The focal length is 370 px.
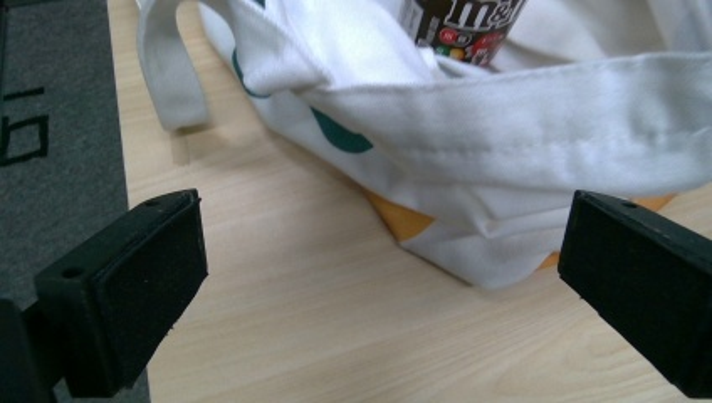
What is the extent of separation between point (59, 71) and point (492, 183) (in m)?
1.222

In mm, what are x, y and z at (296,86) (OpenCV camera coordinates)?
(-20, -39, 124)

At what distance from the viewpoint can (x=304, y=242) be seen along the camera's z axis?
0.194 metres

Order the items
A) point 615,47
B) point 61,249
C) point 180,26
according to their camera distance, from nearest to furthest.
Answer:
point 615,47
point 180,26
point 61,249

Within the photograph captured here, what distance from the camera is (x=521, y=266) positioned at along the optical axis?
0.564 ft

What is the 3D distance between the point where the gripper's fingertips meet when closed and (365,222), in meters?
0.088

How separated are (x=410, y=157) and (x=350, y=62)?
0.174ft

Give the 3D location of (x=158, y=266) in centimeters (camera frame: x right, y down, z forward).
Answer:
(-3.9, 1.3, 7.2)

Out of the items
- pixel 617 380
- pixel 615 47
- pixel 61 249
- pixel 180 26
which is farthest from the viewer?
pixel 61 249

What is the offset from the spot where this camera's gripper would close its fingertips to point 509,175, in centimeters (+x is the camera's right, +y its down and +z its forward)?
(4.1, -1.1, 0.9)

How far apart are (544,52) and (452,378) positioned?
0.613 feet

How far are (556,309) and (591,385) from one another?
3.7 centimetres

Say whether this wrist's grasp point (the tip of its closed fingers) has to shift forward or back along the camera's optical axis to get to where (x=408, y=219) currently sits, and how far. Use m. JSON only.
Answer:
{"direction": "forward", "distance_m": 0.070}

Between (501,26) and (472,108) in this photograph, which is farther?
(501,26)

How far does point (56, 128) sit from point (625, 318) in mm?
1169

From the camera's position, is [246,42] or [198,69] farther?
[198,69]

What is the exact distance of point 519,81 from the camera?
0.112 m

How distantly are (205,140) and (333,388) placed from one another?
5.99 inches

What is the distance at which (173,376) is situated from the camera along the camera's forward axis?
0.171 metres

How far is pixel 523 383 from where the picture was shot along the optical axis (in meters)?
0.174

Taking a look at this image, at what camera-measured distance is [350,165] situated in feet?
0.584

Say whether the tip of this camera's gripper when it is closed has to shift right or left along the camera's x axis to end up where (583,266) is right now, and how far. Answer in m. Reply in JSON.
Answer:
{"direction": "right", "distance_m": 0.044}

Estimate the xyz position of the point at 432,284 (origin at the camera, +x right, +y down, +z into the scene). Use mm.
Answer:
(39, 43, 189)

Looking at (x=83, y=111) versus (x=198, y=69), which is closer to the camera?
(x=198, y=69)

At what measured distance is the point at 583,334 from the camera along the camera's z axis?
0.594 ft

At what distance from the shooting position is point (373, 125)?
12.2 centimetres

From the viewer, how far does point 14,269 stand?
786 mm
